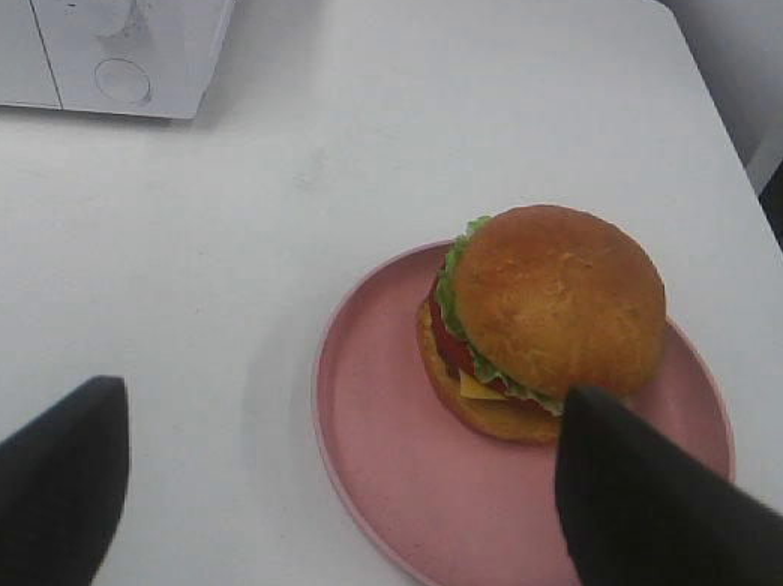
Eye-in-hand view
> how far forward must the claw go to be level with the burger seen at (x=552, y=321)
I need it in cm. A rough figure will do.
The burger seen at (x=552, y=321) is 18 cm ahead.
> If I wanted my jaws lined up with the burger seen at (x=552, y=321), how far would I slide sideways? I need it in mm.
That's 89 mm to the right.
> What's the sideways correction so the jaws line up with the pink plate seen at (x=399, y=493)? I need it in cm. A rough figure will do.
3 cm to the right, more or less.
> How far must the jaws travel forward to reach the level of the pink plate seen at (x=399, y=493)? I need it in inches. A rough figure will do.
Roughly 7 in ahead of the tips.
